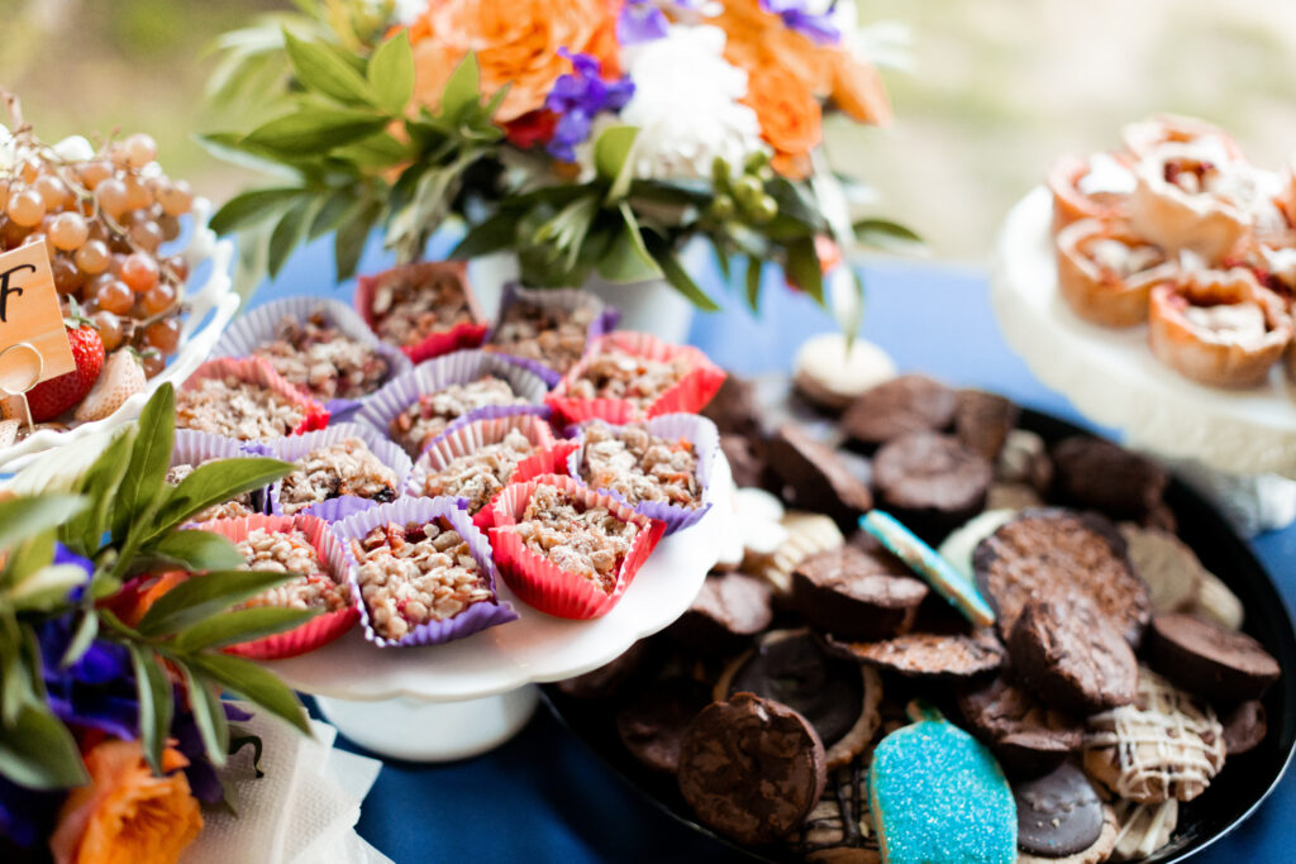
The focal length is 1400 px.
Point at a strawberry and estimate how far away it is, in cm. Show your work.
Pixel: (70, 381)
Edge pixels: (42, 423), (93, 324)
Span in pixels = √((93 - 42)² + (423 - 324)²) = 111 px
Physical span ≈ 3.7 cm
Distance from the camera = focal length × physical span / span in pixels = 1400 × 3.7 / 111 = 46.7 cm
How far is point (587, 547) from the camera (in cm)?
44.9
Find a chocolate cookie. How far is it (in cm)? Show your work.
Pixel: (1061, 568)
Edge pixels: (976, 548), (1146, 587)
Span in pixels = √((1146 - 976)² + (587 - 548)²) = 174 px
Physical span ≈ 7.0 cm
Distance from the camera = focal length × physical span / span in pixels = 1400 × 7.0 / 174 = 56.3 cm
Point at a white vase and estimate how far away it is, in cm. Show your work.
Pixel: (627, 295)
Edge pixels: (468, 277), (691, 304)
Span in pixels = √((691 - 468)² + (304 - 277)²) = 225 px
Physical span ≈ 10.5 cm
Distance from the camera = focal length × physical span / span in pixels = 1400 × 10.5 / 225 = 65.3 cm
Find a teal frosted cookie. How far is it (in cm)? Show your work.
Pixel: (929, 566)
Edge pixels: (866, 514), (992, 623)
Span in pixels = √((992 - 866)² + (623 - 514)²) = 167 px
Physical span ≈ 6.3 cm
Distance from the camera = focal length × physical span / span in pixels = 1400 × 6.3 / 167 = 52.8 cm
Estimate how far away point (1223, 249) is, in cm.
57.3
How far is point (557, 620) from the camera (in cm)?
44.2
